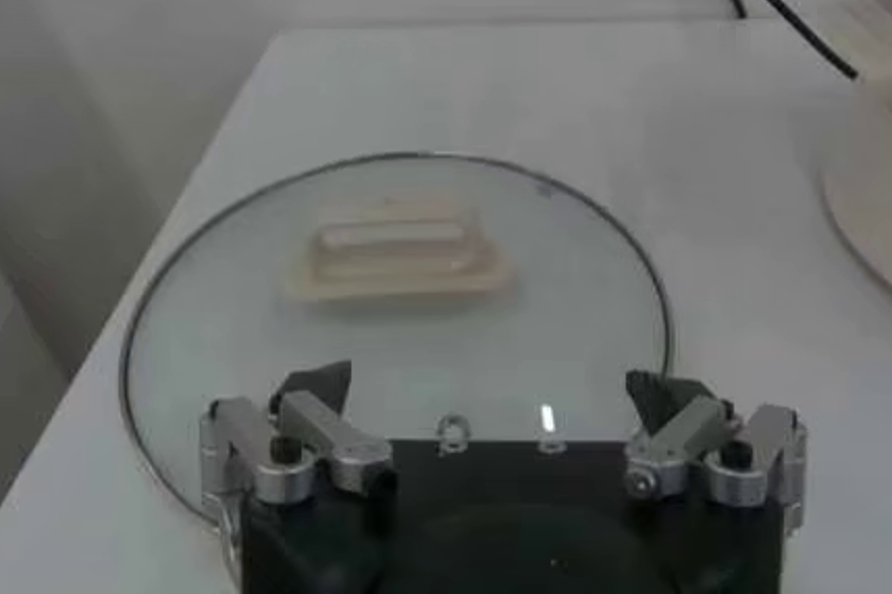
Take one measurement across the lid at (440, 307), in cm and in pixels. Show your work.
Actual size: about 28.5 cm
Endpoints: (122, 361), (653, 271)
Apparent size = sqrt((653 - 122)^2 + (361 - 271)^2) = 539 px
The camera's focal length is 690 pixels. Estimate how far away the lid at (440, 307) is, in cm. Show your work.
Distance from the camera = focal length * actual size / apparent size = 690 * 28.5 / 539 = 36.5 cm
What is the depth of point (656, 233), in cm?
41.7
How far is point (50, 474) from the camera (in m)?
0.302
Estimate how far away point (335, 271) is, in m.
0.344
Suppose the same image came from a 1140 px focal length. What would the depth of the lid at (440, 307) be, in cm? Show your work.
Distance from the camera = focal length * actual size / apparent size = 1140 * 28.5 / 539 = 60.3 cm
